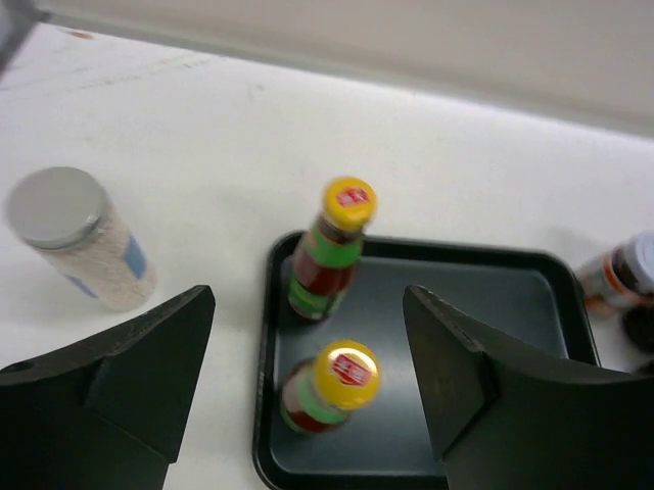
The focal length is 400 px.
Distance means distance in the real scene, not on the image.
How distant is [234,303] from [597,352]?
37.6 cm

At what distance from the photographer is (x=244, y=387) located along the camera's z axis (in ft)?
1.196

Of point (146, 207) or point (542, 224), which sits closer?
point (146, 207)

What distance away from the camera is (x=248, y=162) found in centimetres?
47.2

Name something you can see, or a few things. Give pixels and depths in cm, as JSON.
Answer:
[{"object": "silver-lidded shaker", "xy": [87, 240], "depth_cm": 26.2}]

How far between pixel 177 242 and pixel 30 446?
0.373m

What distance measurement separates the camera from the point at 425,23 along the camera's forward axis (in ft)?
1.677

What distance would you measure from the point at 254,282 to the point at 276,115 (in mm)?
230

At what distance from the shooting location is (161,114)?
1.593ft

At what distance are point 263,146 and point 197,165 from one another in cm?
8.2

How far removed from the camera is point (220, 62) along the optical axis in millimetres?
537

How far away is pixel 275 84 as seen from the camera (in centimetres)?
53.4

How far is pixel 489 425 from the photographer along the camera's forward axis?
0.074 metres

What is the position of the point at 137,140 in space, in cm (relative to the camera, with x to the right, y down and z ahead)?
(-21.4, -13.0, 46.5)

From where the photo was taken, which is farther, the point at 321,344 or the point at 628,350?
the point at 628,350

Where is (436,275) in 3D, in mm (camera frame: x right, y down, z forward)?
(131, 27, 443)

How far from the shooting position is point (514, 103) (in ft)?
1.935

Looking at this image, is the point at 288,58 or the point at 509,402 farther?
the point at 288,58
